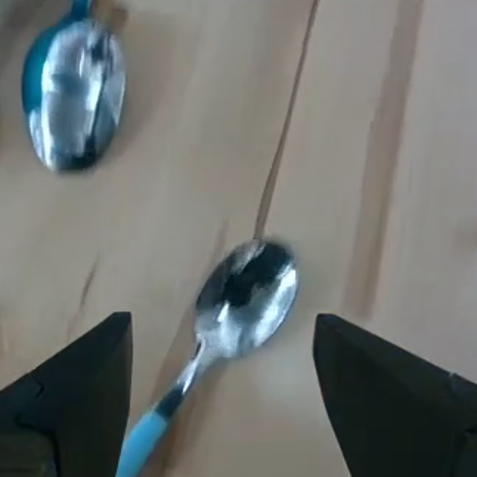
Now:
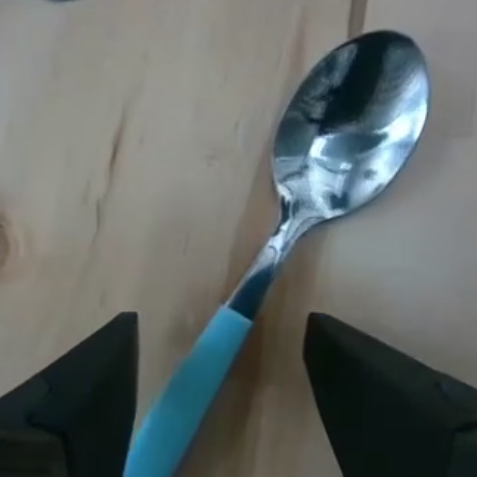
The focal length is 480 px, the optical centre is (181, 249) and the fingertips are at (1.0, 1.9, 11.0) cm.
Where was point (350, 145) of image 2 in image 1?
[245, 311]
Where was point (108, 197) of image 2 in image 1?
[79, 316]
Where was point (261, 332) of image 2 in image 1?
[174, 432]
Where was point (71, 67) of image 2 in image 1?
[62, 221]
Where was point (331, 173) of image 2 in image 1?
[231, 328]
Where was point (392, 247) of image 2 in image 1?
[266, 383]
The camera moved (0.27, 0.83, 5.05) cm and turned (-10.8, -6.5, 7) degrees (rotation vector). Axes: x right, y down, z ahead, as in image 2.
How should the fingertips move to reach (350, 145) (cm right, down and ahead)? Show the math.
Same point in image 1: (245, 311)
Lens distortion: small
Corrected for the turn = (245, 311) rotated by (10.8, 6.5, -7) degrees = (303, 209)
Parallax in y = 209 - 145 = 64 px
Pixels from centre = 209 - 249 = -40 px
Depth = (focal length * move down - pixels from centre * move ahead) / parallax = (480 * 0.83 - (-40) * 5.05) / 64 = (398.4 - (-202)) / 64 = 600.4 / 64 = 9.4 cm
Right of the camera = (x - centre x) * depth / focal length = (350 - 181) * 9.4 / 480 = 3.3 cm
Down from the camera = (y - centre y) * depth / focal length = (145 - 249) * 9.4 / 480 = -2.0 cm
Offset = (right, down, depth) - fingertips = (3.3, -2.0, 9.4) - (1.0, 1.9, 11.0) = (2.3, -3.9, -1.6) cm
Between the fingers? no
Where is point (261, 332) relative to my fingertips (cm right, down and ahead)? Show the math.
Same point in image 1: (174, 432)
Lens distortion: small
Corrected for the turn = (174, 432) rotated by (10.8, 6.5, -7) degrees = (244, 332)
Parallax in x = 244 - 261 = -17 px
Pixels from centre = 244 - 181 = 63 px
Depth = (focal length * move right - pixels from centre * move ahead) / parallax = (480 * 0.27 - 63 * 5.05) / (-17) = (129.6 - 318.15) / (-17) = -188.55 / (-17) = 11.1 cm
Right of the camera = (x - centre x) * depth / focal length = (261 - 181) * 11.1 / 480 = 1.9 cm
Down from the camera = (y - centre y) * depth / focal length = (332 - 249) * 11.1 / 480 = 1.9 cm
Offset = (right, down, depth) - fingertips = (1.9, 1.9, 11.1) - (1.0, 1.9, 11.0) = (0.9, 0.0, 0.1) cm
Between the fingers? yes
